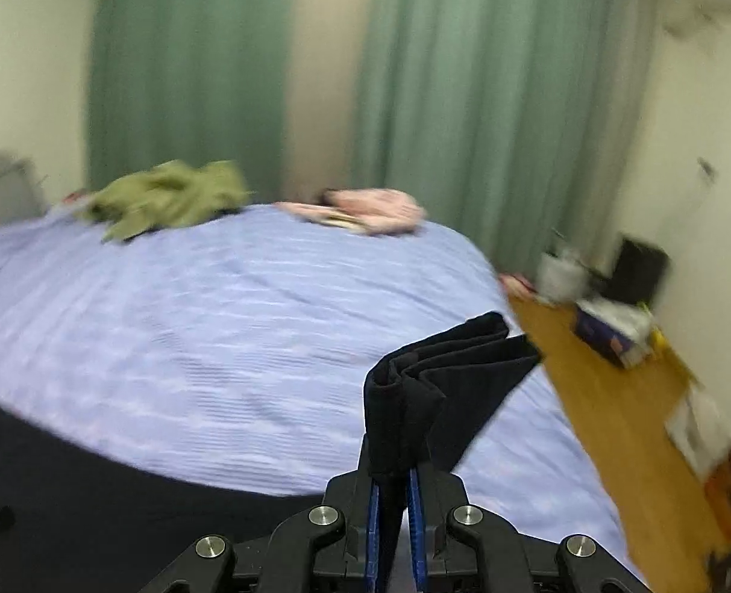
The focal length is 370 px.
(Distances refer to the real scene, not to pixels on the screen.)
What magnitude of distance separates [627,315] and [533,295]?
0.587m

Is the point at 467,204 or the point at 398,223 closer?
the point at 398,223

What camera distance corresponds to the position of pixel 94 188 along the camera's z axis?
1836mm

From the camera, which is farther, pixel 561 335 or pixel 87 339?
pixel 561 335

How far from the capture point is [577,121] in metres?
1.652

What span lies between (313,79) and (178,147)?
836 mm

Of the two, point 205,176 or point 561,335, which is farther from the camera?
point 561,335

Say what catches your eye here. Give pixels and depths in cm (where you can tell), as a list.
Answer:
- blue box (611, 332): 149.6 cm
- pants (425, 398)
- wooden floor (618, 428): 114.8 cm
- bed (208, 350): 51.0 cm
- black box (642, 271): 164.8 cm
- olive-green garment (166, 205): 97.1 cm

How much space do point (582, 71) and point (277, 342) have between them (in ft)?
6.874

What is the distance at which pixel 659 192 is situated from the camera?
1634 mm

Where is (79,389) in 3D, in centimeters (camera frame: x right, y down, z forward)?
(-40.8, 11.4, 39.7)

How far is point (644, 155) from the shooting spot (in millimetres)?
1706

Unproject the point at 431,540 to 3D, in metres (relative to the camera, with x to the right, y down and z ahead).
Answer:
(0.013, 0.049, 0.062)

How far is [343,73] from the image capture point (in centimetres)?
163.0

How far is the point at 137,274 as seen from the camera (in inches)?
27.45

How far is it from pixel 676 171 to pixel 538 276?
1115 mm

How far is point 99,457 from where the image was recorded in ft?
1.019

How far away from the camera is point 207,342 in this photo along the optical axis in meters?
0.525
